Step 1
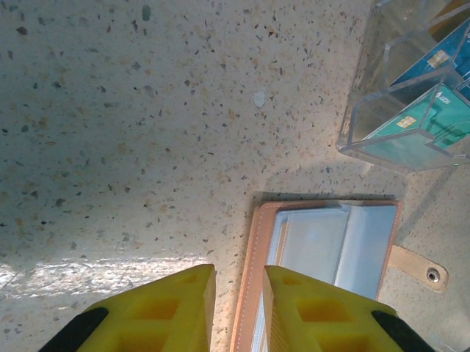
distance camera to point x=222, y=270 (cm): 15.4
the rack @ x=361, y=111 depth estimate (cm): 18.0
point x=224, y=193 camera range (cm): 14.5
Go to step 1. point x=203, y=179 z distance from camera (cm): 13.7
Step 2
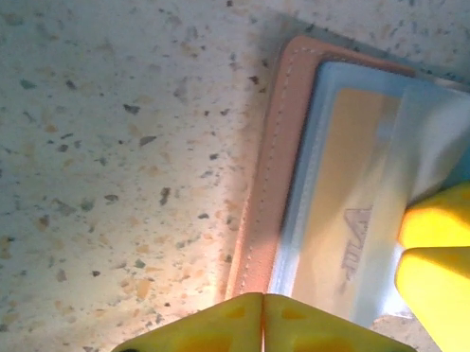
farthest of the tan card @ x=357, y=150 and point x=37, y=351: tan card @ x=357, y=150
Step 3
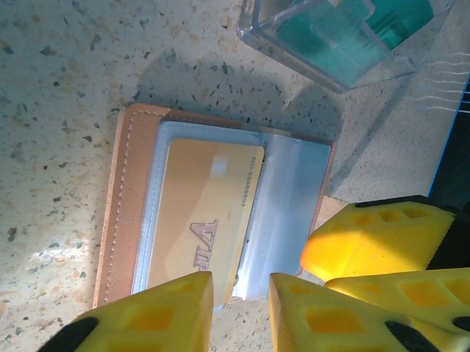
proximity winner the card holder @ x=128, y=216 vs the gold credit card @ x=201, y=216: card holder
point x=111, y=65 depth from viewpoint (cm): 9.6
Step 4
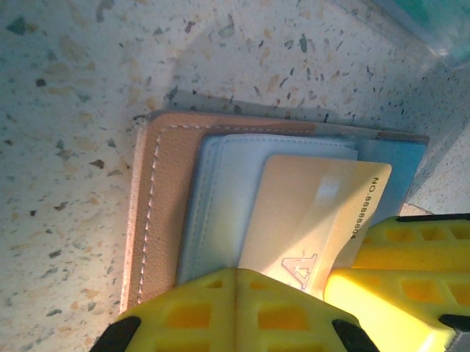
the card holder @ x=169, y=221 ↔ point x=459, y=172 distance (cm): 27.6
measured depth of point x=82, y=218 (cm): 6.4
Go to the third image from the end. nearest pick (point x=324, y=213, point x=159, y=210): point x=159, y=210
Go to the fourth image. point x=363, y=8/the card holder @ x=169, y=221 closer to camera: card holder @ x=169, y=221
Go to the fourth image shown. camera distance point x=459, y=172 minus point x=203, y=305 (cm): 18.7
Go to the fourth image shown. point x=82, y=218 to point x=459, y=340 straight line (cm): 9.9
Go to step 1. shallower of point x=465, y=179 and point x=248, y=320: point x=248, y=320
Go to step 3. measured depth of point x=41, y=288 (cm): 9.9
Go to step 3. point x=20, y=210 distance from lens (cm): 8.9
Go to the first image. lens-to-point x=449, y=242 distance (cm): 34.7
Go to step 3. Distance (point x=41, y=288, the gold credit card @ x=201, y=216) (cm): 6.2
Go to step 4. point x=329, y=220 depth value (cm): 10.5
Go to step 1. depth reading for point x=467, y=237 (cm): 38.4
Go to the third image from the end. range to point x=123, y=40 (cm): 7.3
